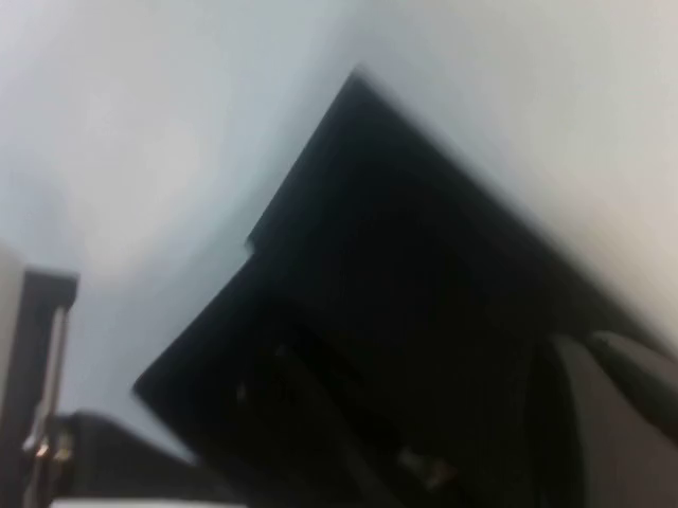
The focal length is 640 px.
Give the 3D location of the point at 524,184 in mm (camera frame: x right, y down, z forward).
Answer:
(70, -31, 240)

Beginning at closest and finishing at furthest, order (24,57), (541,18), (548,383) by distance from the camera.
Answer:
(548,383) → (541,18) → (24,57)

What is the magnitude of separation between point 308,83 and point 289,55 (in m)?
0.015

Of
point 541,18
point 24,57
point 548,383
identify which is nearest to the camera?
point 548,383

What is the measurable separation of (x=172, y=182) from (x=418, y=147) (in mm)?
116

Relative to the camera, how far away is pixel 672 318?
22.5 cm

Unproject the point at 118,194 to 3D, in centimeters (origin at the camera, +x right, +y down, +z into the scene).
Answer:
(-10.4, -3.5, 30.6)

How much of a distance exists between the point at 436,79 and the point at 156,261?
0.150m

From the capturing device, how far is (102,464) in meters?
0.189

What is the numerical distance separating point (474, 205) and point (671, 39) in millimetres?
86

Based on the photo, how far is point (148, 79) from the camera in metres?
0.297

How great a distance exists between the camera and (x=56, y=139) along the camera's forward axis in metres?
0.317

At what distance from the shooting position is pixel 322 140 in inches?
10.43

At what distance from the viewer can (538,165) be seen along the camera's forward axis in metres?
0.238

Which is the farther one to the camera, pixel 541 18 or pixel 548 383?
pixel 541 18

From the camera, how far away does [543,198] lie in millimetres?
238

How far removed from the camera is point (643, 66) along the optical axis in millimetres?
224

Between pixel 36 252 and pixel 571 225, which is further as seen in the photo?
pixel 36 252

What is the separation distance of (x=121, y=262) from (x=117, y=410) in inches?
2.76

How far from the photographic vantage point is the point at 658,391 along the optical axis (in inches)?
3.54

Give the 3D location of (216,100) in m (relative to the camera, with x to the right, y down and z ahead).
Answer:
(-0.053, -0.074, 0.285)

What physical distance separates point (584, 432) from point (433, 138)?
175 mm
